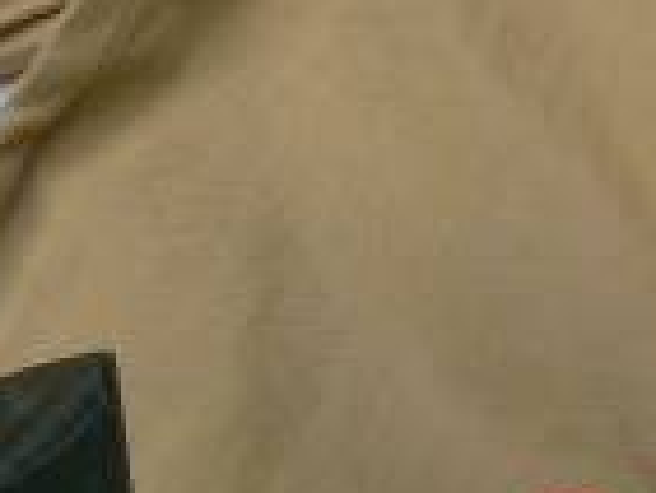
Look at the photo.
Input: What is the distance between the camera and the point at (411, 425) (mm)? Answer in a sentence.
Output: The distance between the lens and the point at (411, 425) is 157 millimetres.
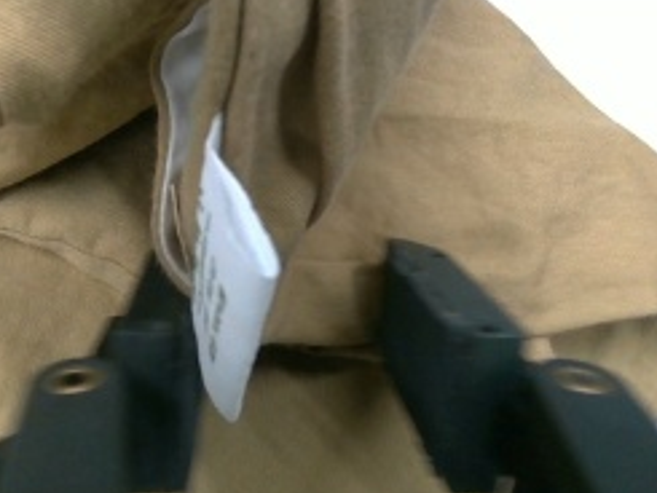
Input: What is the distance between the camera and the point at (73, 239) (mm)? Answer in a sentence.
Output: The distance between the lens and the point at (73, 239) is 91 millimetres.
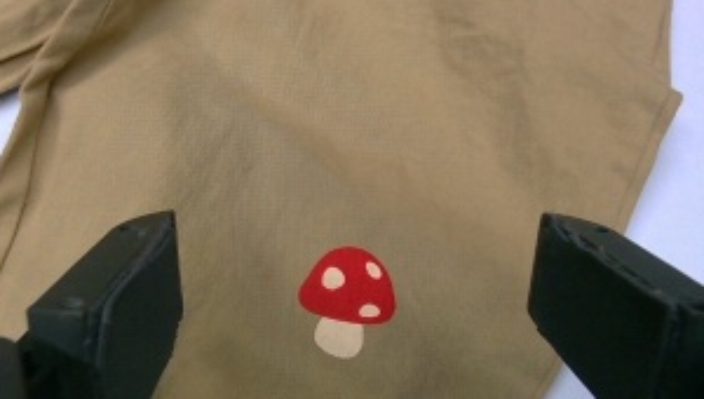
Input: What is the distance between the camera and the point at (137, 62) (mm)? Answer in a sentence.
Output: The distance between the lens and the point at (137, 62) is 169 millimetres.
